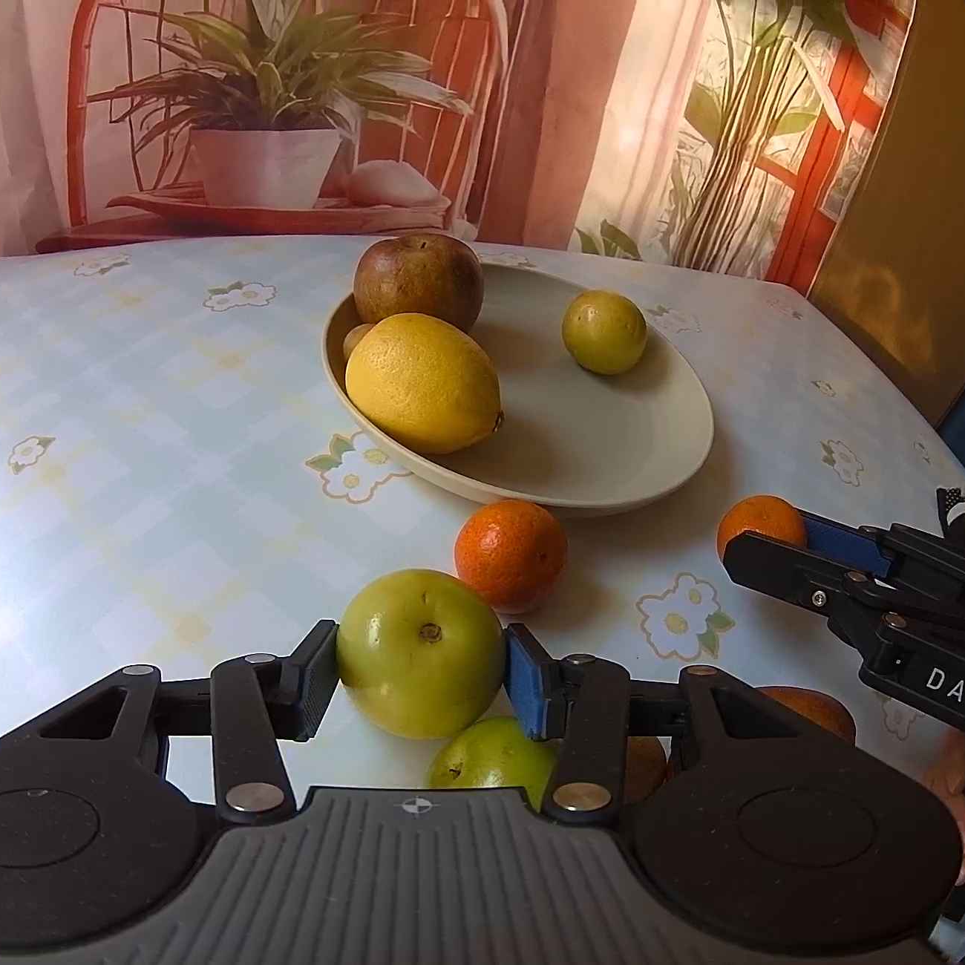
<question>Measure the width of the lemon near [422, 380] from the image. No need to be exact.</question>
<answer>That'd be about 6 centimeters.</answer>
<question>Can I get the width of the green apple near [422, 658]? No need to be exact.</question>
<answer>About 4 centimeters across.</answer>
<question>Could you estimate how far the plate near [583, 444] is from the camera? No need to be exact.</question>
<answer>I'd estimate 26 centimeters.</answer>
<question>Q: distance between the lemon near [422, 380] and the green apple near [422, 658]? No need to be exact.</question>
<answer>approx 11 centimeters</answer>
